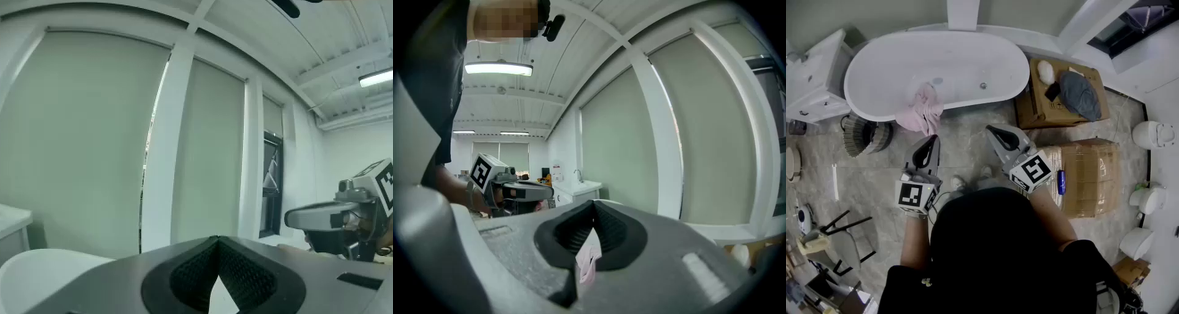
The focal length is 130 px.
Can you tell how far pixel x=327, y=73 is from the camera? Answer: The camera sees pixel x=327, y=73 at a depth of 1.28 meters.
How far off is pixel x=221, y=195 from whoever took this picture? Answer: Along the camera's viewing axis, pixel x=221, y=195 is 1.33 meters out.
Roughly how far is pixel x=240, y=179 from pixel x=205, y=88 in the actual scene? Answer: The actual distance between pixel x=240, y=179 and pixel x=205, y=88 is close to 1.10 meters.
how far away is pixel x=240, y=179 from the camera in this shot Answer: Looking through the camera, pixel x=240, y=179 is about 1.45 meters away.
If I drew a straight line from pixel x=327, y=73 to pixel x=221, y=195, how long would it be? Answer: From pixel x=327, y=73 to pixel x=221, y=195 it is 2.33 meters.
